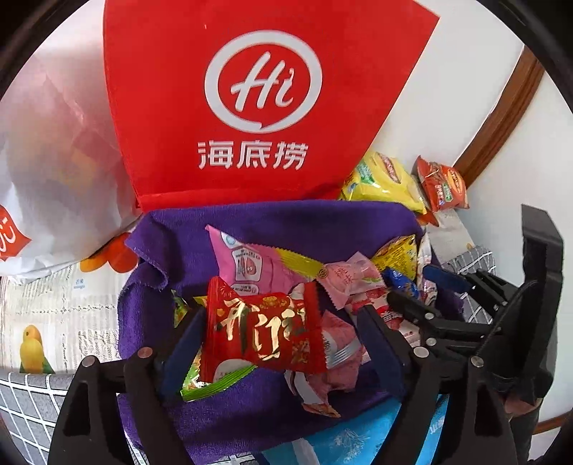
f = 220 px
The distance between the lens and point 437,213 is 37.3 cm.
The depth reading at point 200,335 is 9.8 cm.
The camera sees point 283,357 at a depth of 10.6 cm.
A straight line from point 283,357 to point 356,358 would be 5.9 cm long.
